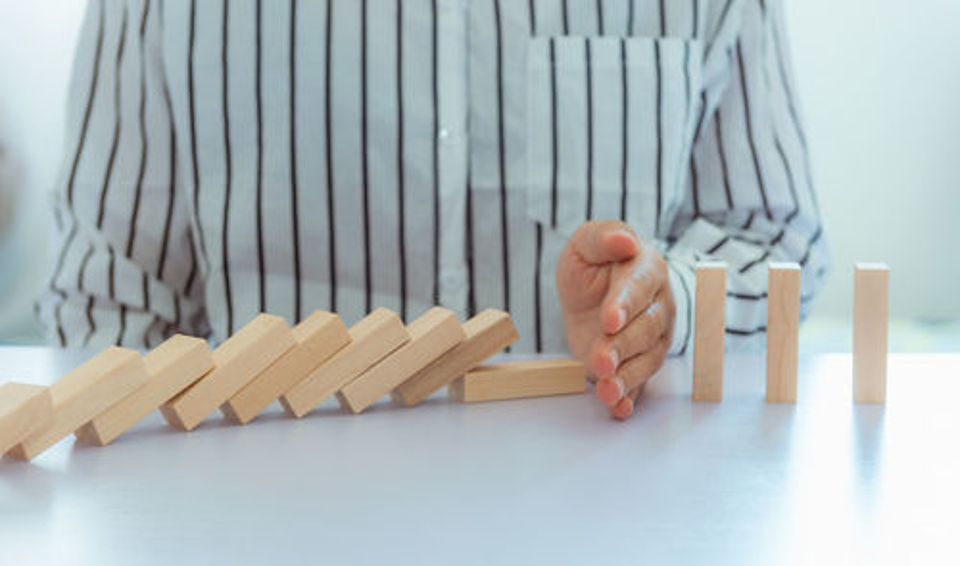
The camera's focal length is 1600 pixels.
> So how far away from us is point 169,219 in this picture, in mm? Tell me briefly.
Maybe 1139mm.
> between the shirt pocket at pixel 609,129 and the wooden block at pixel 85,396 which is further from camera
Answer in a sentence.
It would be the shirt pocket.
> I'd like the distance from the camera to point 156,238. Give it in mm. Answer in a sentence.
It's 1138mm away.
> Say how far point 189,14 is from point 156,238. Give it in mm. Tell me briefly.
Approximately 160mm.
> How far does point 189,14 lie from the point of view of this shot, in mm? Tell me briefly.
About 1120mm from the camera.
